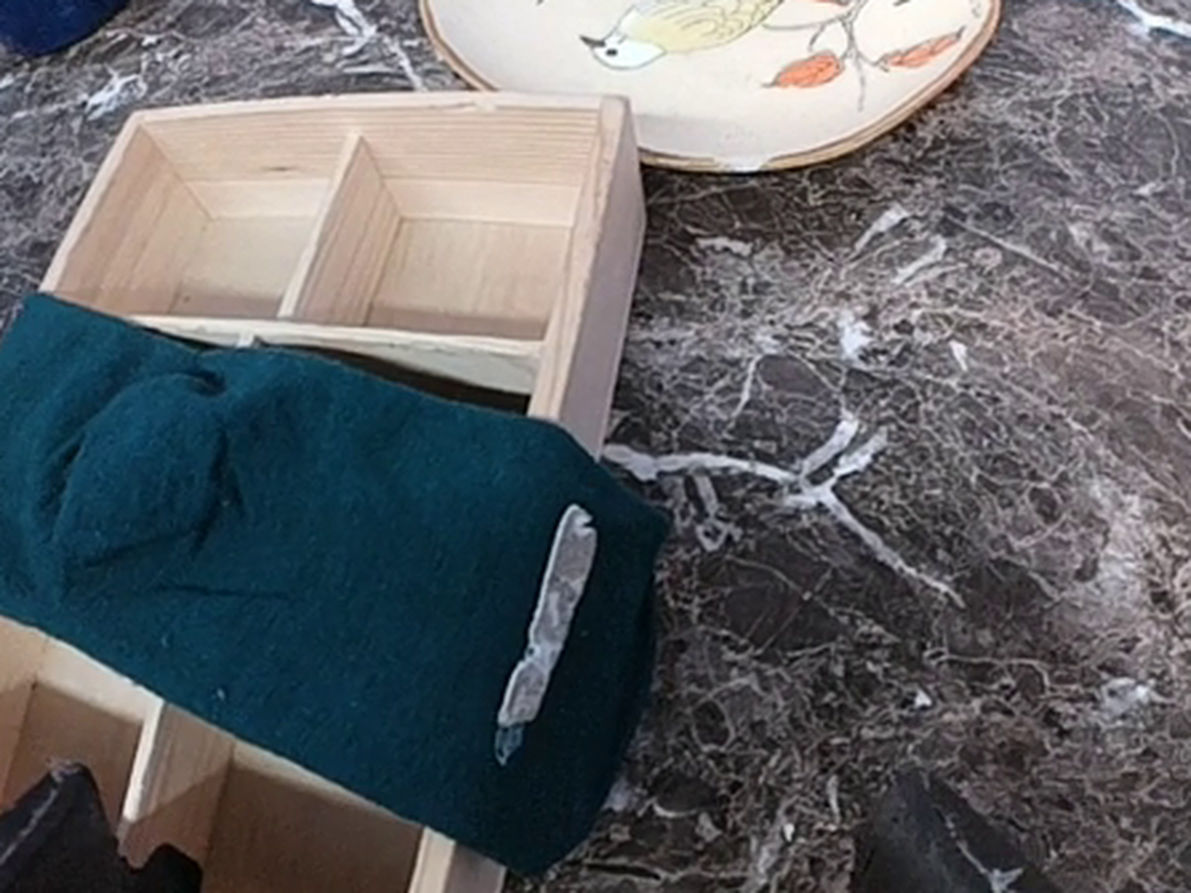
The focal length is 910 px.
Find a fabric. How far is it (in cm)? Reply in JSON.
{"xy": [299, 542], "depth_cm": 18.4}
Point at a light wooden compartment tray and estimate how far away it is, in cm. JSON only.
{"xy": [435, 241], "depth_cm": 27.5}
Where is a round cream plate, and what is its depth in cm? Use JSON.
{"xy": [779, 14], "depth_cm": 27.0}
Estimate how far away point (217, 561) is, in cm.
18.8
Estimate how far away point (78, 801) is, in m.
0.074
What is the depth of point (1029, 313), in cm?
22.4
